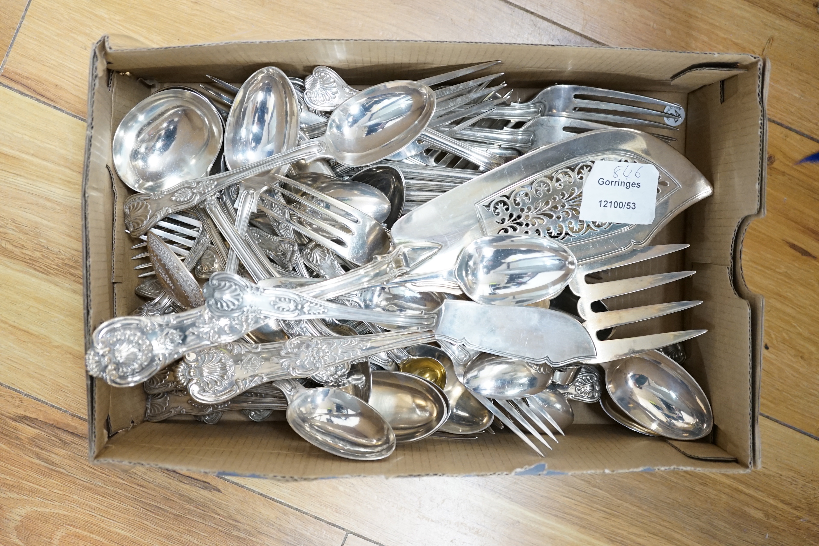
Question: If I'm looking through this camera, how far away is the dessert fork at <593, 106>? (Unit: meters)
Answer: Its depth is about 0.326 meters.

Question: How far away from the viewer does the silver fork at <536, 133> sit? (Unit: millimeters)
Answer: Roughly 329 millimeters from the viewpoint.

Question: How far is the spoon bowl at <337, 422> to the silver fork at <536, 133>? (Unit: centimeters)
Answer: Roughly 20.2 centimeters.

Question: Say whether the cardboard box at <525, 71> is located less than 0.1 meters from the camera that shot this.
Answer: nope

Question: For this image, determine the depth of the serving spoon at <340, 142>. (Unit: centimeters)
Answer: 30.5 centimeters from the camera.

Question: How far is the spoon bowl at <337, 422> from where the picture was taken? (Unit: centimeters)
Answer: That's 30.1 centimeters.

